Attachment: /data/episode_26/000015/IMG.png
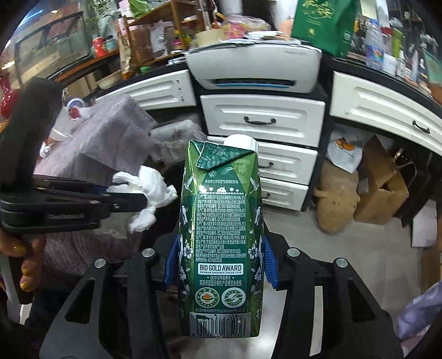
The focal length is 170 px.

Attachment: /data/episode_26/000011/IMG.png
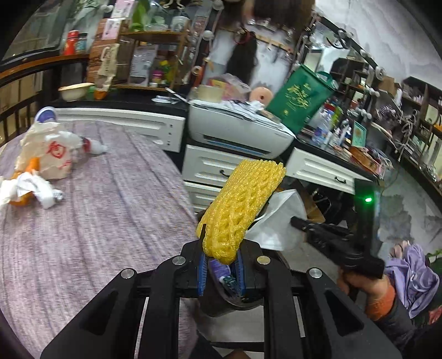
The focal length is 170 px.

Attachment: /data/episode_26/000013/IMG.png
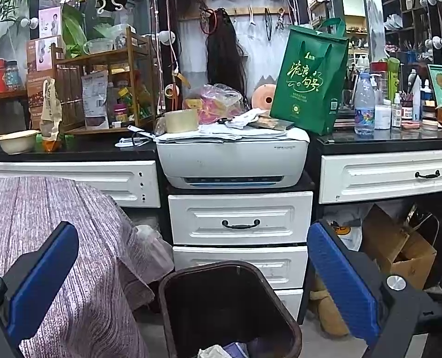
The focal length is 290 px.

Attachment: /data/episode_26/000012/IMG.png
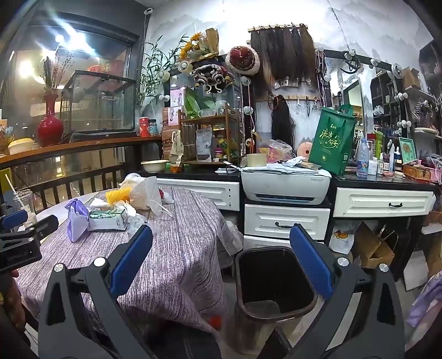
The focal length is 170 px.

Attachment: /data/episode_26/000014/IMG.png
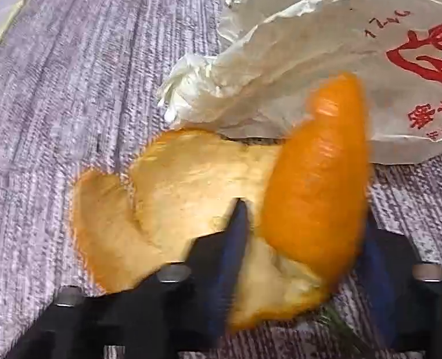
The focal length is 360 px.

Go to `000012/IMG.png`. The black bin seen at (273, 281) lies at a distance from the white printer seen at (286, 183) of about 41 cm.
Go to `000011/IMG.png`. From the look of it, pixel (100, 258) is 14 cm from the camera.
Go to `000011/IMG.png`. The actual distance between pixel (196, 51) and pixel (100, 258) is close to 93 cm.
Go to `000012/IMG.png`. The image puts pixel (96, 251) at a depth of 26 cm.
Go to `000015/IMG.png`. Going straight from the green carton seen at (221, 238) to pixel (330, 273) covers 6 cm.
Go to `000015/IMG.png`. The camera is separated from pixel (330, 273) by 6 cm.
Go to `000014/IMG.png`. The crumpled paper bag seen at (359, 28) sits 10 cm from the camera.
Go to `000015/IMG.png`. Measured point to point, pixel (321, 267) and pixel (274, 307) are 69 cm apart.
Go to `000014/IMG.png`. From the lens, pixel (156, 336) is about 7 cm away.
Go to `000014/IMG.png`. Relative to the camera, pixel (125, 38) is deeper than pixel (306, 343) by 12 cm.
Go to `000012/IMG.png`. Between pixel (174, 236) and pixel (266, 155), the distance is 64 cm.
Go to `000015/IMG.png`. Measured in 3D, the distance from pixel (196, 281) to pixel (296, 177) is 65 cm.
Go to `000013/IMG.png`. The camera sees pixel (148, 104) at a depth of 107 cm.
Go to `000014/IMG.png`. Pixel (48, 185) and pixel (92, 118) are 5 cm apart.
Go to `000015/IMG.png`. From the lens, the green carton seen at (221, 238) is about 8 cm away.
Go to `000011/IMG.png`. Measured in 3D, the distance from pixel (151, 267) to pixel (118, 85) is 87 cm.
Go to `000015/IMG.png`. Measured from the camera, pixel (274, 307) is 52 cm away.
